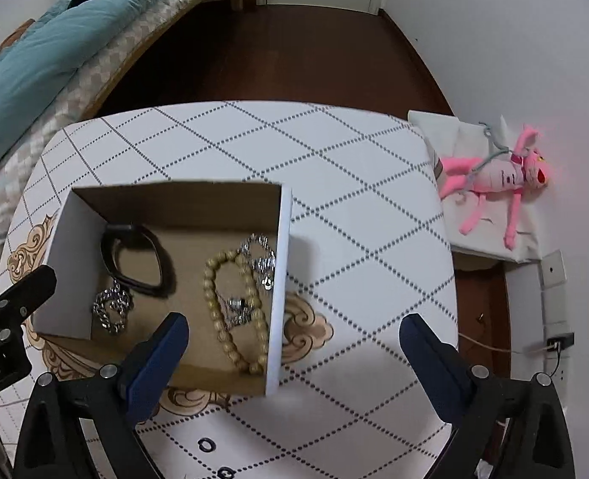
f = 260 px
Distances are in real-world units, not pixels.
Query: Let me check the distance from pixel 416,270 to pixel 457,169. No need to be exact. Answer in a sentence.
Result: That's roughly 49 cm.
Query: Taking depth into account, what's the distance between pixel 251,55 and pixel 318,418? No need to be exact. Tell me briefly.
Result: Looks like 136 cm.
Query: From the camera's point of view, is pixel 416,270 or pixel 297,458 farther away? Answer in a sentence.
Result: My answer is pixel 416,270.
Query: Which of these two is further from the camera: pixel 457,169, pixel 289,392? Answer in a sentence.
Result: Pixel 457,169 is the farther one.
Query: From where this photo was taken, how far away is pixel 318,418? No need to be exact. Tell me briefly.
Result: 16 cm, roughly.
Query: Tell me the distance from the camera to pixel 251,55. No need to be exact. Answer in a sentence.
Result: The camera is 103 cm from pixel 251,55.
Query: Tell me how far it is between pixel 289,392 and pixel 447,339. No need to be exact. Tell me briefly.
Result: roughly 14 cm
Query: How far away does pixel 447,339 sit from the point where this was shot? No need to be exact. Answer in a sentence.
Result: That's 19 cm.
